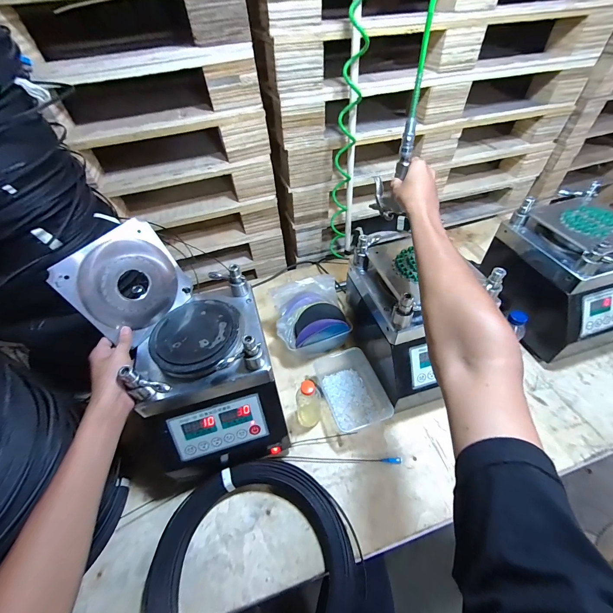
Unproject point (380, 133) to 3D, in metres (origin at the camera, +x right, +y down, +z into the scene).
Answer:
(0.229, -0.532, 0.894)

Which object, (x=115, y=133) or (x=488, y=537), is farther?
(x=115, y=133)

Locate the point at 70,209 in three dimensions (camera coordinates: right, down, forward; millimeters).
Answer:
(-441, -181, 541)

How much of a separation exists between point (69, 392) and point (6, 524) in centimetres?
42.5

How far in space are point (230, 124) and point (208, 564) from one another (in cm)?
95.3

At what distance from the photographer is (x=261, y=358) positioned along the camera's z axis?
0.472 metres

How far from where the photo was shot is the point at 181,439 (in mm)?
488

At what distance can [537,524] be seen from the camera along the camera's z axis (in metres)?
0.168

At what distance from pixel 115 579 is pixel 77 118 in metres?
1.070

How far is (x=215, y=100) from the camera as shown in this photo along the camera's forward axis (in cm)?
71.3

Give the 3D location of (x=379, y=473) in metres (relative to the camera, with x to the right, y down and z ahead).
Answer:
(0.146, 0.332, 0.575)

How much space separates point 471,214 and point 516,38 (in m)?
0.695

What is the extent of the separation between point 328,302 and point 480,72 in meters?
0.822

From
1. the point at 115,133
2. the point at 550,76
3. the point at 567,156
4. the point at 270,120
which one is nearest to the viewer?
the point at 115,133

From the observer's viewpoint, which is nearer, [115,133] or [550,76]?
[115,133]

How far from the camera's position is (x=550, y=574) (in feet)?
0.506

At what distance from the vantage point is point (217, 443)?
504 mm

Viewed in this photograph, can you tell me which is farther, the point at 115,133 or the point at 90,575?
the point at 115,133

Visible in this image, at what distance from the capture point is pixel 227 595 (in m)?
0.472

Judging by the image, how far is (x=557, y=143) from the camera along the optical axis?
1115 mm

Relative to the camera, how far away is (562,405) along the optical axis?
64.0 centimetres

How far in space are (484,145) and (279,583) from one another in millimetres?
1394

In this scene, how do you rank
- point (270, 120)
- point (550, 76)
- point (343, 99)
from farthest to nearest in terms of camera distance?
1. point (550, 76)
2. point (270, 120)
3. point (343, 99)
